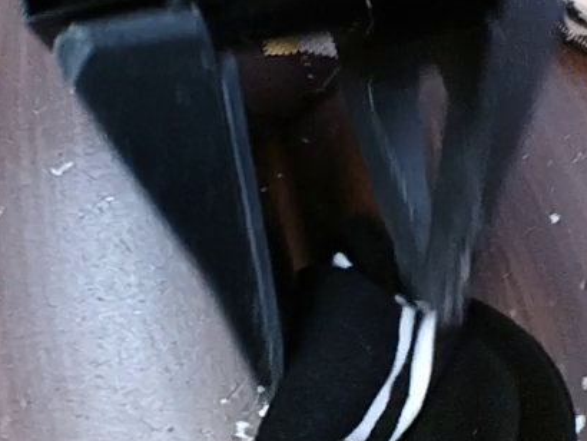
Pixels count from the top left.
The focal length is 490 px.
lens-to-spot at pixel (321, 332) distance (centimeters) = 12
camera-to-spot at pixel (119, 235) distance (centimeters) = 14
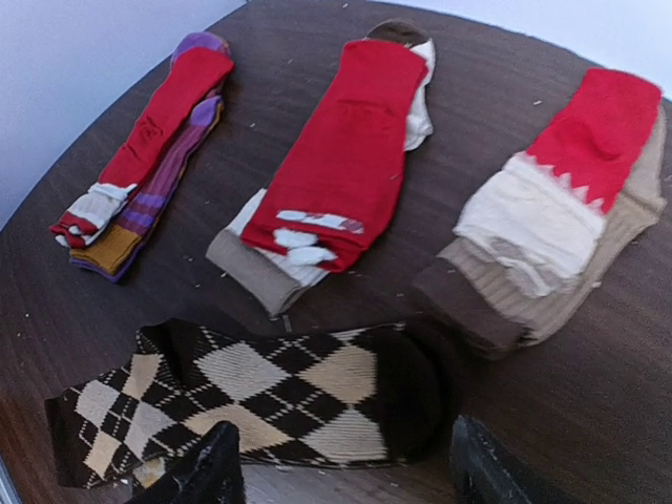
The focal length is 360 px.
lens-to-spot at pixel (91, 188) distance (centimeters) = 29
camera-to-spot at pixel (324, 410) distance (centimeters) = 18
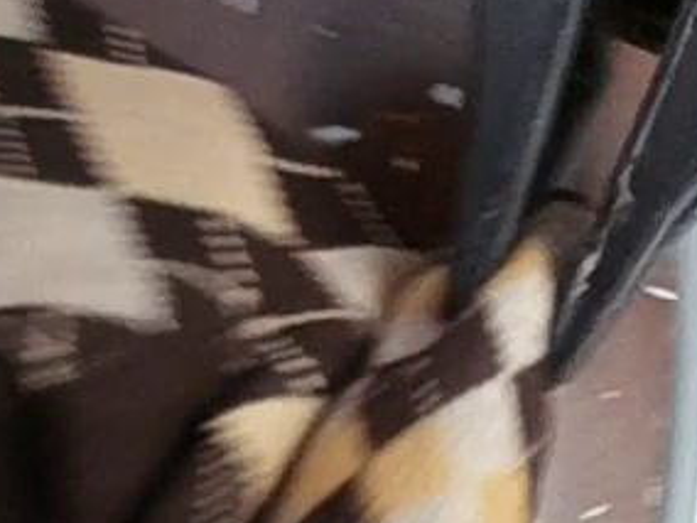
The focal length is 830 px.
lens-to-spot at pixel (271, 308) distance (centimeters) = 14
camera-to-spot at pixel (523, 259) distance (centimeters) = 13
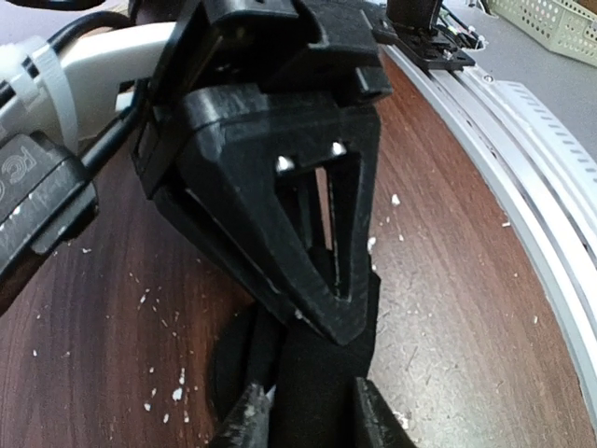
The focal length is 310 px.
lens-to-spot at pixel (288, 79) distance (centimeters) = 7
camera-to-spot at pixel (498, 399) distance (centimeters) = 10
